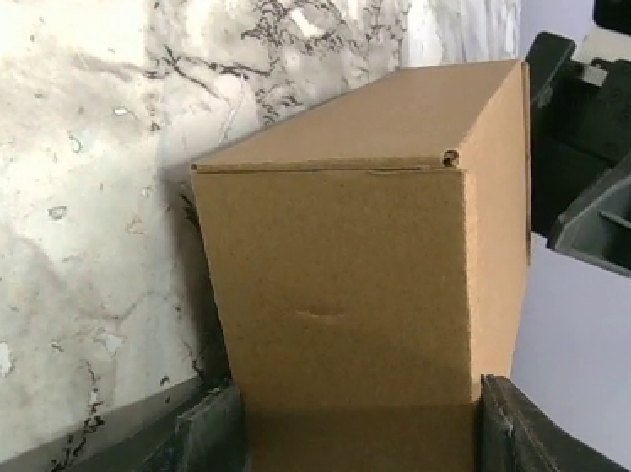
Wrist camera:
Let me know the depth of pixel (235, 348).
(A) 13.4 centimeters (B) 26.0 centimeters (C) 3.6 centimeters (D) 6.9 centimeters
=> A
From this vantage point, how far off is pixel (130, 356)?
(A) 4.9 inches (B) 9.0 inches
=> A
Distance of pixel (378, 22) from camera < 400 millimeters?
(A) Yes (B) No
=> A
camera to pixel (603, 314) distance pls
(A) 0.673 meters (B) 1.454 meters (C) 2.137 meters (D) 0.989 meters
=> A
